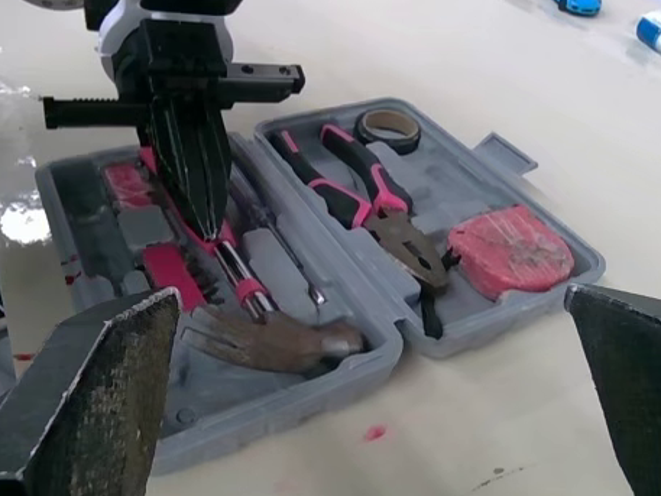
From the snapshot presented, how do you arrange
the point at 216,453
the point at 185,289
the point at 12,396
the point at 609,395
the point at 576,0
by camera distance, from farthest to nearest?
the point at 576,0, the point at 185,289, the point at 216,453, the point at 609,395, the point at 12,396

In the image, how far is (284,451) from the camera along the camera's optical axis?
0.693ft

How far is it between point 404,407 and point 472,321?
5.1 cm

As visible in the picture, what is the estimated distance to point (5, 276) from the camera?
0.27m

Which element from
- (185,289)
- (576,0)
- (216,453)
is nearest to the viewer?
(216,453)

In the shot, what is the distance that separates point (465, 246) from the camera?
288mm

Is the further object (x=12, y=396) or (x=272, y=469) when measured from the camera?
(x=272, y=469)

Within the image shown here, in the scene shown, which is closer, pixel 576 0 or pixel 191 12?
pixel 191 12

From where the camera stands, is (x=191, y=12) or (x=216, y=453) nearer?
(x=216, y=453)

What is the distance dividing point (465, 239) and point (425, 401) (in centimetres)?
9.4

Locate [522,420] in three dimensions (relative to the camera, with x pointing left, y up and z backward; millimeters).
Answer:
(-79, -71, -230)

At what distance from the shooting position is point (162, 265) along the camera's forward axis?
0.26 m

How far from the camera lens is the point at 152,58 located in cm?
24.6

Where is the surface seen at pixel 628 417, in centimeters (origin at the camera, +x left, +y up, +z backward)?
(-4.4, -2.5, -8.3)

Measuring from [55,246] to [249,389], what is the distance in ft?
0.39

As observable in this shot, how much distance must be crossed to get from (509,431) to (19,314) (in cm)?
21.9

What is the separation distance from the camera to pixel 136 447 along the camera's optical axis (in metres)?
0.08

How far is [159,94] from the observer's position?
0.26 meters

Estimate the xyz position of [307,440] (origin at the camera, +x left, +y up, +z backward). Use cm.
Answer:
(0.9, -7.5, -21.6)

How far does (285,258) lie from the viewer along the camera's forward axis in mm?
273

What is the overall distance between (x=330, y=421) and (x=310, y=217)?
11.0cm

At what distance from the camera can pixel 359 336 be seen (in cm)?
24.1

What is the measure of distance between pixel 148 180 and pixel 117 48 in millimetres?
70
